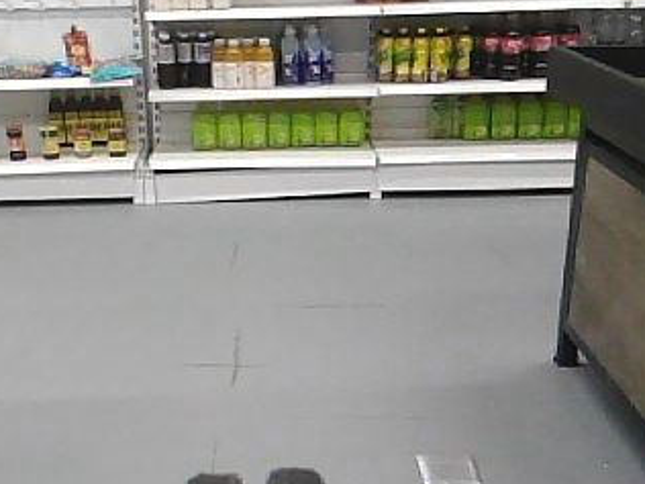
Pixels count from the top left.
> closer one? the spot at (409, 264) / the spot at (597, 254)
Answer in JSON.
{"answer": "spot at (597, 254)"}
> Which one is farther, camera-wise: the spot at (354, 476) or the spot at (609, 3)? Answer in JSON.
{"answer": "spot at (609, 3)"}
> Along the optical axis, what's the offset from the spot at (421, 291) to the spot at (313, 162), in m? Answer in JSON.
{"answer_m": 0.96}
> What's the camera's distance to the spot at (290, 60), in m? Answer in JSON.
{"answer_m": 3.97}
